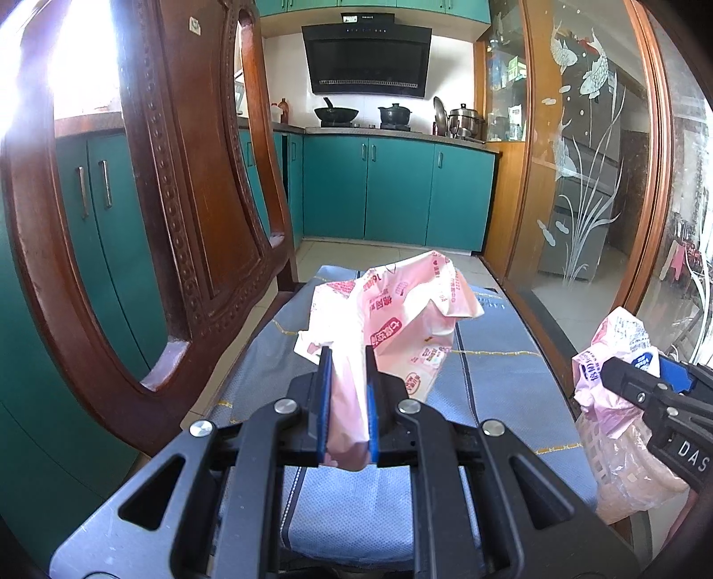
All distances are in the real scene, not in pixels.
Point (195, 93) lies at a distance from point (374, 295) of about 11 inches.
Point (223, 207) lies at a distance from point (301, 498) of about 12 inches.
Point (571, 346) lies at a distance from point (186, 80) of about 48 inches.
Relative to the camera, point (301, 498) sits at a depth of 7 inches.
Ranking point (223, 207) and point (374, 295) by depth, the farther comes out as point (223, 207).
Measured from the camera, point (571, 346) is 29 inches away.
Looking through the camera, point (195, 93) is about 8 inches away.
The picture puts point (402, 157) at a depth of 62 inches.
